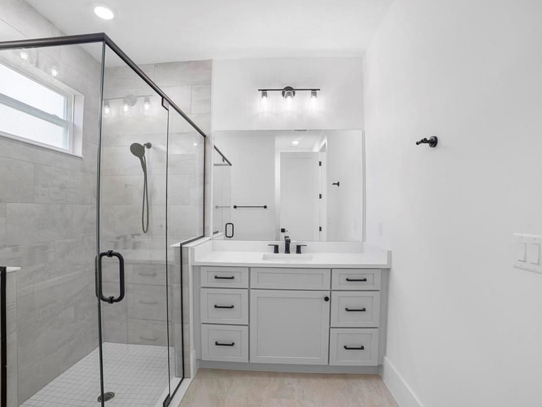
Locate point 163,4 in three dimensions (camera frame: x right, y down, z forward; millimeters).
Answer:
(-742, -1372, 1905)

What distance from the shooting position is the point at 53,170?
5.78ft

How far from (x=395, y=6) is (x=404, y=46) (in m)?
0.36

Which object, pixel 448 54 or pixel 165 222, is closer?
pixel 448 54

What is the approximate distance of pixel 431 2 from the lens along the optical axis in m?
1.51

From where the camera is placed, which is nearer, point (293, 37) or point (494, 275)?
point (494, 275)

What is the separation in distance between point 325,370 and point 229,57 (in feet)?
9.22

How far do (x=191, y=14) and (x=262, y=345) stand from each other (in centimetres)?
252

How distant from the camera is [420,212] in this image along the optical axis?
64.9 inches

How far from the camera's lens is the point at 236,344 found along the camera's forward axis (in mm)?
2197

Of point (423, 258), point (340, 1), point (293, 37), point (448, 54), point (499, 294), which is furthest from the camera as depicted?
point (293, 37)

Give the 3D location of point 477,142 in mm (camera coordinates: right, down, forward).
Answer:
(827, -245, 1187)

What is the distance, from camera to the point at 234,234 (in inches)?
107

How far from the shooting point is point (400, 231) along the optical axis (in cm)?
196

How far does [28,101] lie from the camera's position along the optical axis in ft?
5.12

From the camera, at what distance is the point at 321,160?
8.94 ft

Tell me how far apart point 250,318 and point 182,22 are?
7.61ft

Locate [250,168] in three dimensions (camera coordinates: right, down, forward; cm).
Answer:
(-20, -34, 273)

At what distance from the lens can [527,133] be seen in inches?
37.7

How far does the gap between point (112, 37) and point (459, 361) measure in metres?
3.13

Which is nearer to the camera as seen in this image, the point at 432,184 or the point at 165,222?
the point at 432,184

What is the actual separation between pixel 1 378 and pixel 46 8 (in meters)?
2.28

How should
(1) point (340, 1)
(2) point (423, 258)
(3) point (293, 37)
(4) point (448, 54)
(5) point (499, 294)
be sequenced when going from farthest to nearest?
(3) point (293, 37)
(1) point (340, 1)
(2) point (423, 258)
(4) point (448, 54)
(5) point (499, 294)
